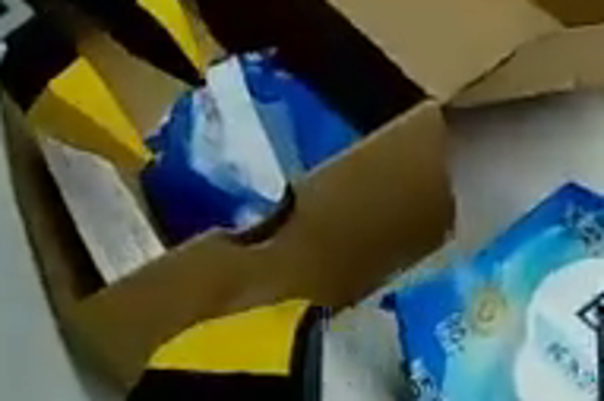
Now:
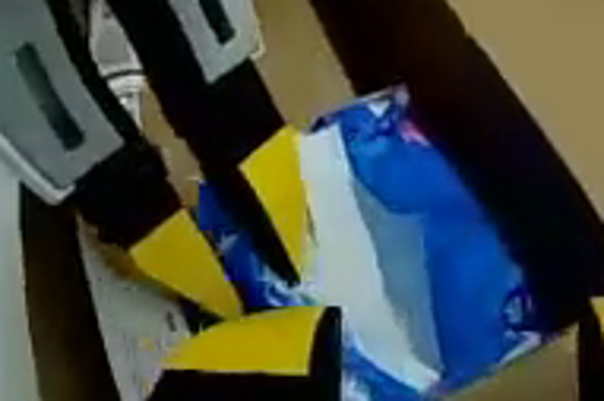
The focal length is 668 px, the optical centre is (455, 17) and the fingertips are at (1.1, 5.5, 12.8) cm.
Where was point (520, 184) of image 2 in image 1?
[358, 87]
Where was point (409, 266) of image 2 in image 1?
[285, 138]
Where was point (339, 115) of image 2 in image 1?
[228, 57]
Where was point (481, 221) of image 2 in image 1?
[334, 116]
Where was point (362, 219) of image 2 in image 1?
[255, 114]
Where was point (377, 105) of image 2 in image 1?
[254, 57]
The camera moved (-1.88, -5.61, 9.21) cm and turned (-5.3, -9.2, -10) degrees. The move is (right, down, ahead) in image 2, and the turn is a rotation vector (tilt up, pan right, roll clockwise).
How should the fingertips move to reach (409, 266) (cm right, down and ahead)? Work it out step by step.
Match in image 1: (285, 138)
Lens distortion: noticeable, but triangulation still works here
Without the rotation = (285, 138) rotated by (5.3, 9.2, 10) degrees = (384, 52)
Shift in y = 52 - 266 = -214 px
Pixels from centre = 52 - 17 = 35 px
Depth = (focal length * move down - pixels from centre * move ahead) / shift = (668 * (-5.61) - 35 * 9.21) / (-214) = (-3747.48 - 322.35) / (-214) = -4069.83 / (-214) = 19.0 cm
Right of the camera: about -1.4 cm
Down from the camera: about 7.5 cm
From the fingertips = (right, down, depth) - fingertips = (-1.4, 7.5, 19.0) - (1.1, 5.5, 12.8) = (-2.5, 2.0, 6.2) cm
Is that point where the fingertips would close? no
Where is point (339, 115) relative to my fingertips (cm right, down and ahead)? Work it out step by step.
Match in image 1: (228, 57)
Lens distortion: small
Without the rotation = (228, 57) rotated by (5.3, 9.2, 10) degrees = (344, -34)
Shift in y = -34 - 115 = -149 px
Pixels from centre = -34 - 17 = -51 px
Depth = (focal length * move down - pixels from centre * move ahead) / shift = (668 * (-5.61) - (-51) * 9.21) / (-149) = (-3747.48 - (-469.71)) / (-149) = -3277.77 / (-149) = 22.0 cm
Right of the camera = (x - centre x) * depth / focal length = (339 - 455) * 22.0 / 668 = -3.8 cm
Down from the camera = (y - centre y) * depth / focal length = (115 - 17) * 22.0 / 668 = 3.2 cm
From the fingertips = (right, down, depth) - fingertips = (-3.8, 3.2, 22.0) - (1.1, 5.5, 12.8) = (-4.9, -2.3, 9.2) cm
Is that point where the fingertips would close? no
